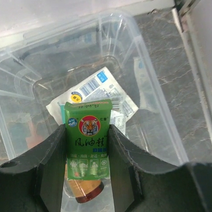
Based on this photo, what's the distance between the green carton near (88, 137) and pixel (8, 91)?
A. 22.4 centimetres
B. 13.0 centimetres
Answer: B
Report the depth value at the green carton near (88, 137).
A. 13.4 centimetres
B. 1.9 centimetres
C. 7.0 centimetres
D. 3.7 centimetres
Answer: A
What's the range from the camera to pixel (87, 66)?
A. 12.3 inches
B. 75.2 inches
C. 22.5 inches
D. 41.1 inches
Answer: A
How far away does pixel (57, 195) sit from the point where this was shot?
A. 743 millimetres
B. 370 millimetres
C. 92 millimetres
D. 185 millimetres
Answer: C
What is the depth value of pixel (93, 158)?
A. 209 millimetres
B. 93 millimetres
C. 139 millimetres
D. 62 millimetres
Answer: C
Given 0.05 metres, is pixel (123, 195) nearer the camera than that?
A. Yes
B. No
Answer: B
